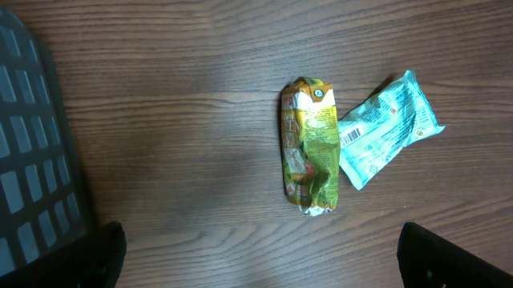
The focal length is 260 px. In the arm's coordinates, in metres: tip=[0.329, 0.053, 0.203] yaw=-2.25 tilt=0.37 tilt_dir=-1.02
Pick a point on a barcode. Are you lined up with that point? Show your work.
Barcode: at (353, 135)
Spot straight below the gripper: (233, 153)
Gap right in the image ≈ 0.134 m
Gap up in the image ≈ 0.022 m
Image right, in the arm's axes = (cos(yaw), sin(yaw)) = (cos(-2.25), sin(-2.25)) = (-0.628, -0.778)
Image up, in the arm's axes = (-sin(yaw), cos(yaw)) = (0.778, -0.628)
Move = gap right × image right + gap up × image up = 0.134 × (-0.628, -0.778) + 0.022 × (0.778, -0.628) = (-0.067, -0.118) m
Goal = tip + move = (0.329, 0.053) + (-0.067, -0.118) = (0.262, -0.065) m
Length of the move = √((-0.067)² + (-0.118)²) = 0.136 m
Lined up (within 0.02 m)? 0.136 ≥ 0.02, so no
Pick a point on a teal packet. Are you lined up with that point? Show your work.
Teal packet: at (393, 121)
Spot straight below the gripper: (233, 153)
Gap right in the image ≈ 0.179 m
Gap up in the image ≈ 0.039 m
Image right, in the arm's axes = (cos(yaw), sin(yaw)) = (cos(-2.25), sin(-2.25)) = (-0.628, -0.778)
Image up, in the arm's axes = (-sin(yaw), cos(yaw)) = (0.778, -0.628)
Move = gap right × image right + gap up × image up = 0.179 × (-0.628, -0.778) + 0.039 × (0.778, -0.628) = (-0.082, -0.164) m
Goal = tip + move = (0.329, 0.053) + (-0.082, -0.164) = (0.247, -0.111) m
Length of the move = √((-0.082)² + (-0.164)²) = 0.183 m
Lined up (within 0.02 m)? 0.183 ≥ 0.02, so no
